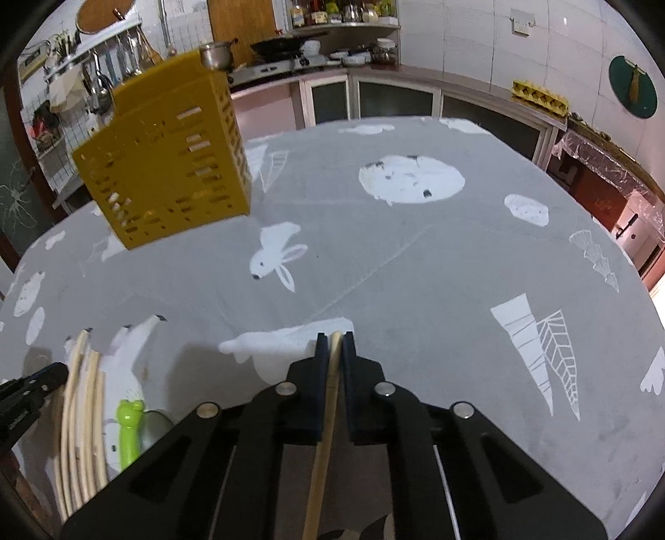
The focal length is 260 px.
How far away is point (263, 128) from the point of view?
1.052 m

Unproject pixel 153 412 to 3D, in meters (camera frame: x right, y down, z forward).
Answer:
(-0.109, 0.085, 0.109)

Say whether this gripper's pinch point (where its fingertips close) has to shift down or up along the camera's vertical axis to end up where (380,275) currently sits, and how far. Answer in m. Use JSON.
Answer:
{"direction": "up", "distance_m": 0.035}

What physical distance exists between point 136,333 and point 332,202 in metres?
0.193

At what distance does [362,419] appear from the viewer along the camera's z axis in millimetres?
68

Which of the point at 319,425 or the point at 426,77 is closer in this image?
the point at 319,425

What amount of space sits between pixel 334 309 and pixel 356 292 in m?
0.018

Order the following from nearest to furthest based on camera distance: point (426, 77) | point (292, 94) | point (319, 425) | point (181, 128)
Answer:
point (319, 425) < point (181, 128) < point (426, 77) < point (292, 94)

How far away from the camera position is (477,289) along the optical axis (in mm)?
150

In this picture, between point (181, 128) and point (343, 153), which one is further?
point (343, 153)

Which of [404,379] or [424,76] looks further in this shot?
[424,76]

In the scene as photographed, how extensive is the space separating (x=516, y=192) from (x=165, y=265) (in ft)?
1.178

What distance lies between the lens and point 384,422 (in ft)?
0.214

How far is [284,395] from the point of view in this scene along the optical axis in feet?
0.241

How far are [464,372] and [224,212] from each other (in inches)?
8.83

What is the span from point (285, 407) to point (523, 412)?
0.125 metres

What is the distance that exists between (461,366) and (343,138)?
0.293m

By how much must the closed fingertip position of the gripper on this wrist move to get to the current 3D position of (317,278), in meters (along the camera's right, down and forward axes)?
(-0.011, -0.032, 0.037)

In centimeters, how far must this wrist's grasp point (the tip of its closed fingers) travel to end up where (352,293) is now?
3.8

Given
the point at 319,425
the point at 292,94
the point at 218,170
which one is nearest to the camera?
the point at 319,425

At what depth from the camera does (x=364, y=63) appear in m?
1.129

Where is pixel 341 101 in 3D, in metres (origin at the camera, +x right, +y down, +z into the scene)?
(0.046, -0.946, 1.188)

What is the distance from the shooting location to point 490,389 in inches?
4.27

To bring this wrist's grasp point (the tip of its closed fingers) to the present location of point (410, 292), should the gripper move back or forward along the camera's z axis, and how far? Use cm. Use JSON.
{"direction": "forward", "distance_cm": 2.4}

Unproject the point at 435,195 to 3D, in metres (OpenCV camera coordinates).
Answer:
(0.095, -0.072, 0.216)

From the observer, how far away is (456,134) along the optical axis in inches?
12.53

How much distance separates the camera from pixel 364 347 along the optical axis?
0.133 m
